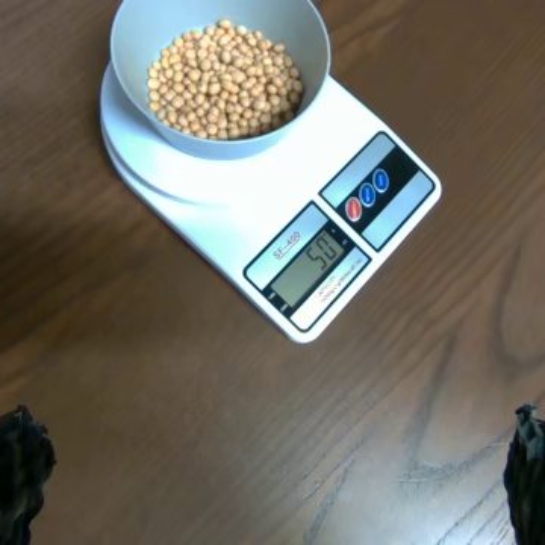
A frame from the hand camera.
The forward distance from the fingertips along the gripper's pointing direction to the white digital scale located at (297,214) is two hundred thirty-one millimetres.
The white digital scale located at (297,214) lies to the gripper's right.
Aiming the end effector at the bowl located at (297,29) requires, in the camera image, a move up.
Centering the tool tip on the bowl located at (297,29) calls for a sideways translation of ten millimetres right.
